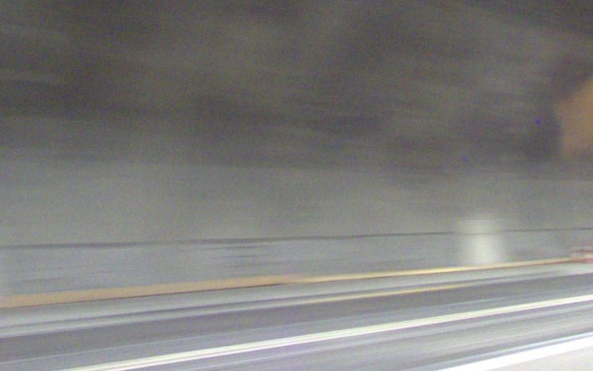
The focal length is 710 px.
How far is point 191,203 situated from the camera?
1117cm

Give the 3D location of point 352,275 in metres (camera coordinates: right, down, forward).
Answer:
(1.01, 1.51, 12.35)

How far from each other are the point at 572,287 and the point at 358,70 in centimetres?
510

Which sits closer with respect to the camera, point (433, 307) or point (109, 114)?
point (433, 307)

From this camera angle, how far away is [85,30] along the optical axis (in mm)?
9797

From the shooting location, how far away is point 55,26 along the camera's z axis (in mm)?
9609

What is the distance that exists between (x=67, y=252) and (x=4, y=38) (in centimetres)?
283

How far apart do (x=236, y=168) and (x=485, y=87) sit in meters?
5.71

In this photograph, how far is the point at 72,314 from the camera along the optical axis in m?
8.86

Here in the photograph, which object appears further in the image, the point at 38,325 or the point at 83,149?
the point at 83,149

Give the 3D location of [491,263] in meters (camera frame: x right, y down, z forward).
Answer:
(4.09, 1.56, 14.40)

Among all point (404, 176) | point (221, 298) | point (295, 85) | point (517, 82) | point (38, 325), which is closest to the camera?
point (38, 325)

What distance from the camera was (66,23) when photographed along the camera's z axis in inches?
379

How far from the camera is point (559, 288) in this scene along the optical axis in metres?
11.3

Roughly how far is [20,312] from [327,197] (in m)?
5.40

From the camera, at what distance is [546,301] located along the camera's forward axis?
9799 millimetres

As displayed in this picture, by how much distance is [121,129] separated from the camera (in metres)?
10.5

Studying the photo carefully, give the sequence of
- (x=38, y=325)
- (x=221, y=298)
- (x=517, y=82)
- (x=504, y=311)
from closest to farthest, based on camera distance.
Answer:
(x=38, y=325) → (x=504, y=311) → (x=221, y=298) → (x=517, y=82)

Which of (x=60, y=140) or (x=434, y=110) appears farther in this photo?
(x=434, y=110)

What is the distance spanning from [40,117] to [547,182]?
36.6 ft

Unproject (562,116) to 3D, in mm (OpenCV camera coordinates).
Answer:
(6128, -1540, 15742)

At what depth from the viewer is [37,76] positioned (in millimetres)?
9745

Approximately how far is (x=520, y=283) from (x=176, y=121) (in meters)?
6.30
